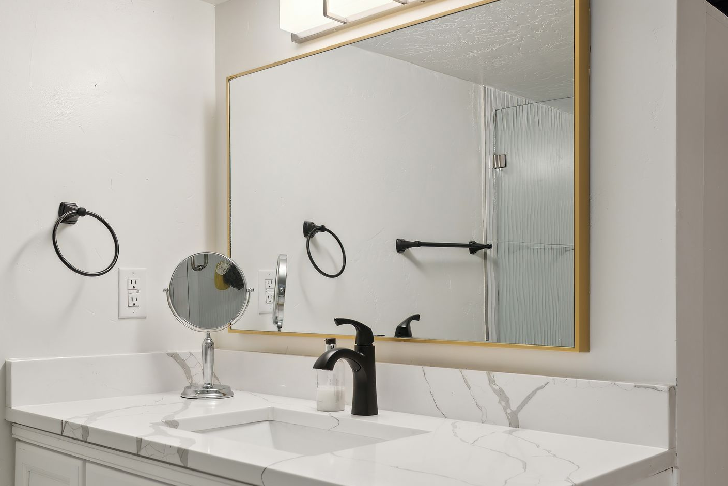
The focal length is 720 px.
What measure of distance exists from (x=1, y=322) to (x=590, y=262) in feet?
4.42

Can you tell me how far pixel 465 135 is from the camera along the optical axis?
158 centimetres

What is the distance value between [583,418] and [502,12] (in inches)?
32.9

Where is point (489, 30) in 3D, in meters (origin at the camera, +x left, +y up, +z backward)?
(-0.26, 0.45, -1.56)

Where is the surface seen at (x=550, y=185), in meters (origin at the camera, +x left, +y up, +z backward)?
(-0.36, 0.11, -1.44)

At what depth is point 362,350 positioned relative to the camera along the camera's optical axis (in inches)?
62.6

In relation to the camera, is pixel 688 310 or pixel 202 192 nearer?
pixel 688 310

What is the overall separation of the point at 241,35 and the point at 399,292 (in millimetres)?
972

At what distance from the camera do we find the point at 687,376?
1.32 metres

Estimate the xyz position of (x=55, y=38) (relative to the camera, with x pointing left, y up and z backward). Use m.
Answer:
(0.79, 0.52, -1.83)

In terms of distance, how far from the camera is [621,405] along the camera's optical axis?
4.27 feet

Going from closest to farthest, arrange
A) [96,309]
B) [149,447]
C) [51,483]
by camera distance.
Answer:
[149,447] < [51,483] < [96,309]

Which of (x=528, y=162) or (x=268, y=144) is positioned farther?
(x=268, y=144)

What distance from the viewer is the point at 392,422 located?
1.49m

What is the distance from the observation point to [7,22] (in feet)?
5.69

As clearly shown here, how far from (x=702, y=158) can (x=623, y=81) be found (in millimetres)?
210

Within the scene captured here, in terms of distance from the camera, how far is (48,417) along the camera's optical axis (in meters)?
1.52

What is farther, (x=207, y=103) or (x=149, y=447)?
(x=207, y=103)

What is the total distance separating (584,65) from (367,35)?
60cm

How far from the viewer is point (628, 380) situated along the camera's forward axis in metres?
1.34

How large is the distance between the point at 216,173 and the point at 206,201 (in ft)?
0.31

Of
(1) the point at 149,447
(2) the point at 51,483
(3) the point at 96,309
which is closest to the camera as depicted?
(1) the point at 149,447

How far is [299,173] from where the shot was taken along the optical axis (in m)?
1.94
